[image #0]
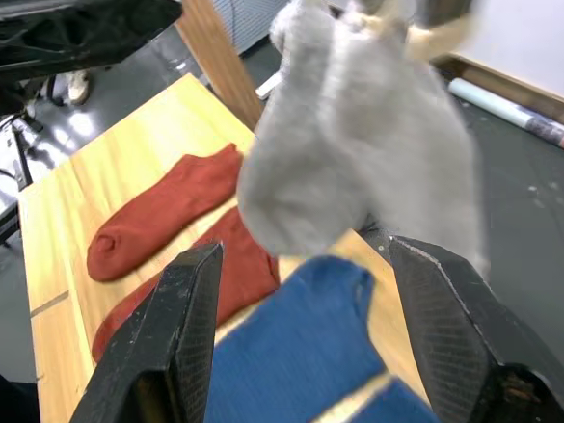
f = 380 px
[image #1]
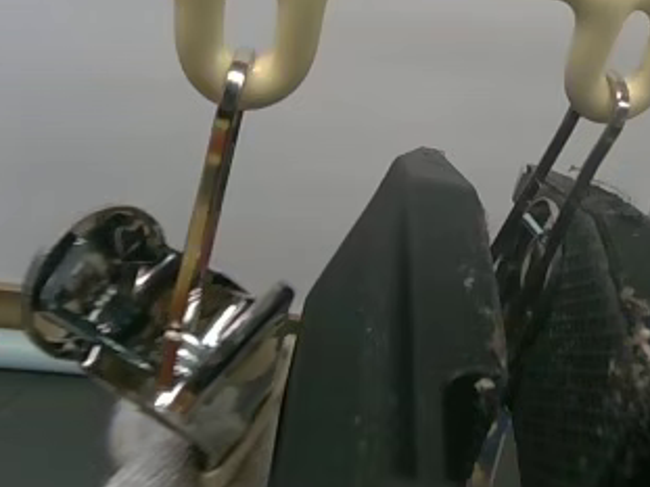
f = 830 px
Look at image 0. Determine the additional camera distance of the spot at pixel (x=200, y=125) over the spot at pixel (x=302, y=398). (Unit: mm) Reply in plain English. The distance from the camera to the spot at pixel (x=200, y=125) exceeds that to the spot at pixel (x=302, y=398) by 201 mm.
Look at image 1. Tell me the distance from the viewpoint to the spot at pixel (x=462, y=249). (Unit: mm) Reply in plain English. Relative to the camera, the spot at pixel (x=462, y=249) sits at a depth of 75 mm.
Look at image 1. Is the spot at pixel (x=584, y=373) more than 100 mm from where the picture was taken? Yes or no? No
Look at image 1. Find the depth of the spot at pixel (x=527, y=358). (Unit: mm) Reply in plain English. The distance from the camera to the spot at pixel (x=527, y=358) comes out to 80 mm.
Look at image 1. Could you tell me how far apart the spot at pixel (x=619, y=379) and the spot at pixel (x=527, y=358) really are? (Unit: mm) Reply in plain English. The direct distance between the spot at pixel (x=619, y=379) and the spot at pixel (x=527, y=358) works out to 15 mm.
